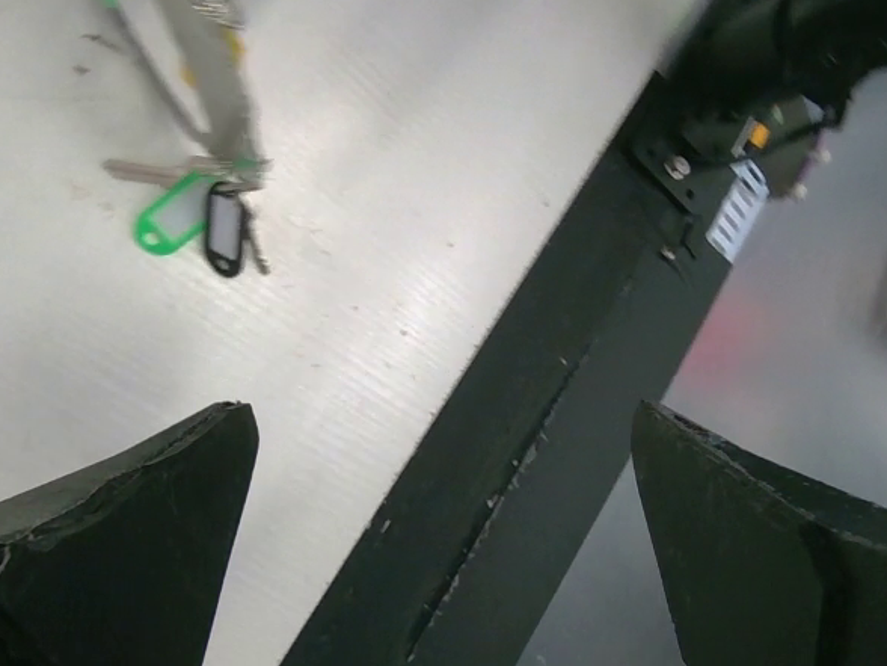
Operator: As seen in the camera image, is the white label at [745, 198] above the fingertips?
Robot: Yes.
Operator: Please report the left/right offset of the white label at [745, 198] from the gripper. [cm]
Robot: Right: 20.7 cm.
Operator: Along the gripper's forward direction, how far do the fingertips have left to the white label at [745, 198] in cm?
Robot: 27.9 cm.
